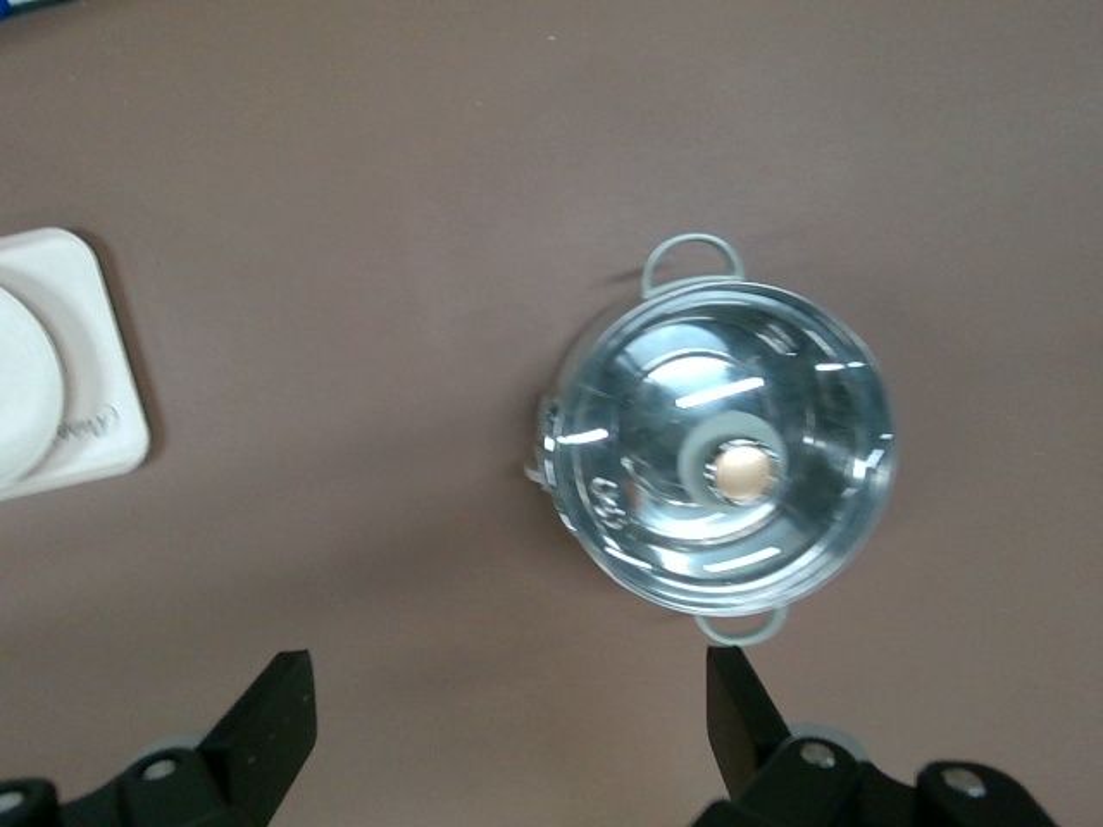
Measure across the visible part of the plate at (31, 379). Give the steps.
Real span ≈ 14.2 cm
Edge pixels: (31, 314), (31, 469)
Apparent span = 469 − 314 = 155 px
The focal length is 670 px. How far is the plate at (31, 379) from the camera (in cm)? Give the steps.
Depth = focal length × real span / apparent span = 670 × 14.2 / 155 = 61.4 cm
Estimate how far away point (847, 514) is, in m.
0.517
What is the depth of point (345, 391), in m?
0.602
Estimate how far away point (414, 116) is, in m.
0.565
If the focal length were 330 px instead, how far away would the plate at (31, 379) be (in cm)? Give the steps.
Depth = focal length × real span / apparent span = 330 × 14.2 / 155 = 30.2 cm
